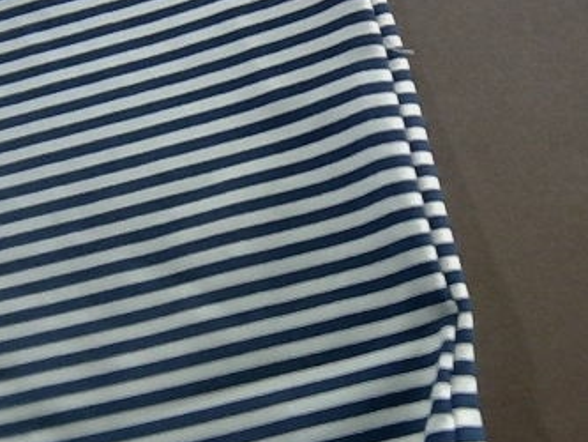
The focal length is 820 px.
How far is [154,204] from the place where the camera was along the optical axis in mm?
204

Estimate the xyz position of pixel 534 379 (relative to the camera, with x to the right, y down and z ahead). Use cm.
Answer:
(5.1, 3.4, 17.3)

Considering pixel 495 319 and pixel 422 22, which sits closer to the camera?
pixel 495 319

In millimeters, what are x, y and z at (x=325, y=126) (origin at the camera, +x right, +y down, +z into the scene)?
(8, -23, 196)

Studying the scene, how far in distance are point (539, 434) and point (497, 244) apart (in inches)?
1.61

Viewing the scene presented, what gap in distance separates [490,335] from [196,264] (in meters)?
0.070

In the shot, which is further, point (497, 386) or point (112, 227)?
point (112, 227)

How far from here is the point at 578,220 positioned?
0.583ft

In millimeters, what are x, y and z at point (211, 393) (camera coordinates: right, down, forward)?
(-18, 38, 189)

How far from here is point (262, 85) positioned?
0.668 ft

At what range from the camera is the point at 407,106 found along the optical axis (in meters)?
0.191

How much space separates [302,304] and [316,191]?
27 millimetres

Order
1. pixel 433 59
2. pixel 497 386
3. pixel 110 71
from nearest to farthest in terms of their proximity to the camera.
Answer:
1. pixel 497 386
2. pixel 433 59
3. pixel 110 71

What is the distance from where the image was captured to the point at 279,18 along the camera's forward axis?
20.6 cm

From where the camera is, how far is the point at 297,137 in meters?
0.199

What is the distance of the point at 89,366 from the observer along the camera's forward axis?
0.651ft

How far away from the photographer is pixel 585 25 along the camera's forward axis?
0.187 meters

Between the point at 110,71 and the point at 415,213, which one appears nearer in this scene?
the point at 415,213

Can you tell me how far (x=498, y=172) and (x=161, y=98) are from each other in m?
0.087

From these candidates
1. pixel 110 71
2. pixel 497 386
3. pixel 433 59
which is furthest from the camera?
pixel 110 71

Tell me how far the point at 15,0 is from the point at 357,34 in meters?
0.098

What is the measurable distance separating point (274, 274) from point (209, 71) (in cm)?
5.6

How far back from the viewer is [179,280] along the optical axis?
19.7cm
